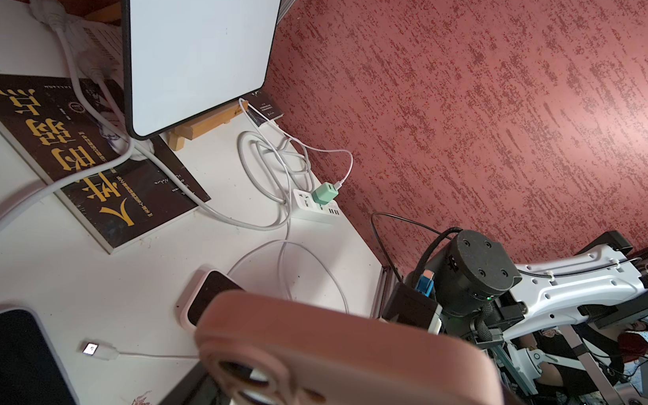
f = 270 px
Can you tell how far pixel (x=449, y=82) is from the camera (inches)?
24.5 inches
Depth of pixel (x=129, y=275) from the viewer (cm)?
29.7 centimetres
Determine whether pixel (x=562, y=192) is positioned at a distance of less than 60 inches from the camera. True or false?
true
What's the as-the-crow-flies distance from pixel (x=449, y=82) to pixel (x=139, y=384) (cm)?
73.5 centimetres
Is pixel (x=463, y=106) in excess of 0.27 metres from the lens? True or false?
true
